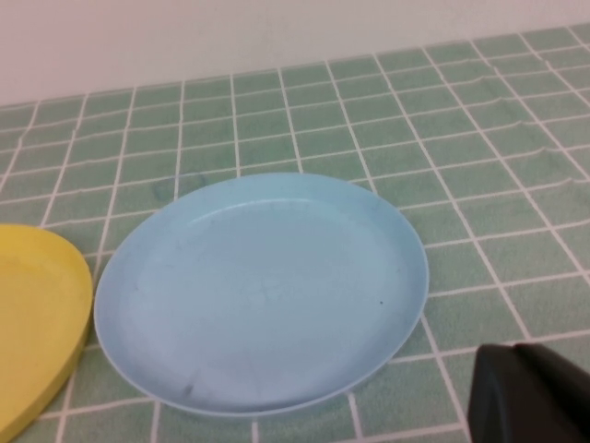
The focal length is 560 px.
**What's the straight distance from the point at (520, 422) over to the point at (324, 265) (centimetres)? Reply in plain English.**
A string stretched from the point at (520, 422) to the point at (324, 265) would measure 26.3 cm.

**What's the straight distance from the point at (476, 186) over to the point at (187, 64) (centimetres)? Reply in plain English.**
A string stretched from the point at (476, 186) to the point at (187, 64) would measure 28.9 cm.

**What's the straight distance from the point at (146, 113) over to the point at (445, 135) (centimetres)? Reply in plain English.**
A string stretched from the point at (146, 113) to the point at (445, 135) would measure 25.7 cm.

